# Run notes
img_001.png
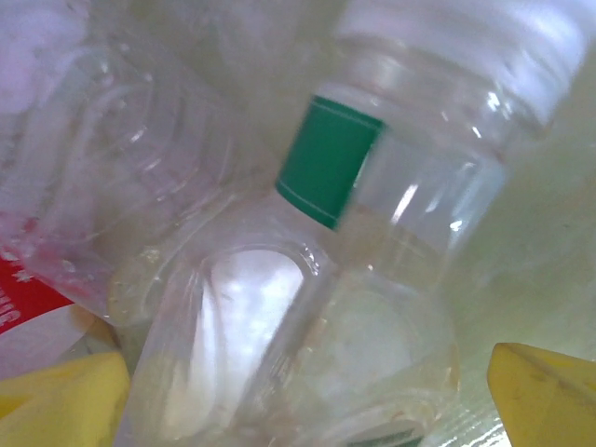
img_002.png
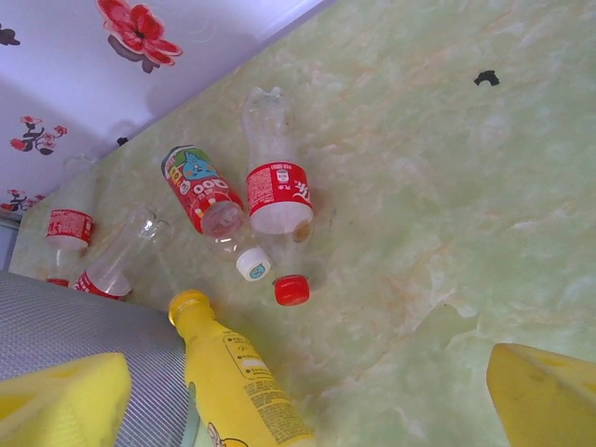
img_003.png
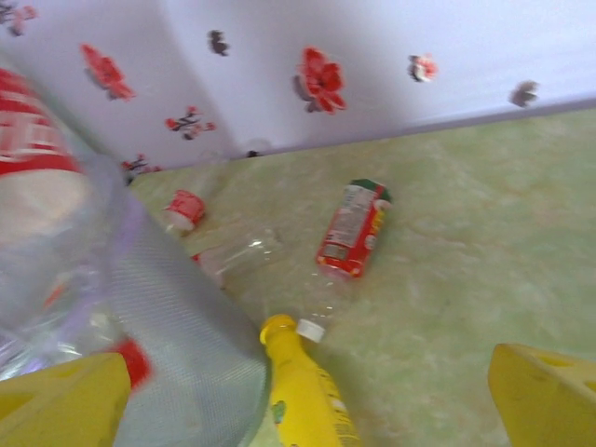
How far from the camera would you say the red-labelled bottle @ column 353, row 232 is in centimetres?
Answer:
43.4 cm
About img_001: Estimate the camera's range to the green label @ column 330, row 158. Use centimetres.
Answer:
10.9 cm
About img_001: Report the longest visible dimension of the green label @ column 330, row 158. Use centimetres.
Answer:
3.4 cm
